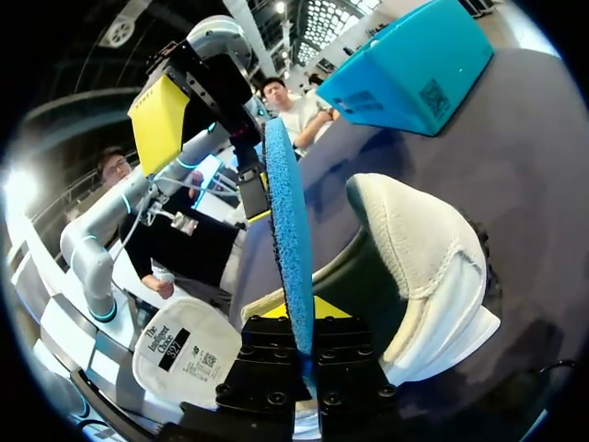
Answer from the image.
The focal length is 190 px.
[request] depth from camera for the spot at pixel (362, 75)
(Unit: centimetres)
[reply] 19.5 cm.
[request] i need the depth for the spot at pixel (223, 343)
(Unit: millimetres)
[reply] 113 mm.
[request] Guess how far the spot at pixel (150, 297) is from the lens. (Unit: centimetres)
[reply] 195.2 cm.
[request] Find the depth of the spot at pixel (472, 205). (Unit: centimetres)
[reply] 12.4 cm.
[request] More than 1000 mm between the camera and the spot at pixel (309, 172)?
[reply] No.
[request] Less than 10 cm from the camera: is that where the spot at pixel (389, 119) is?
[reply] No.
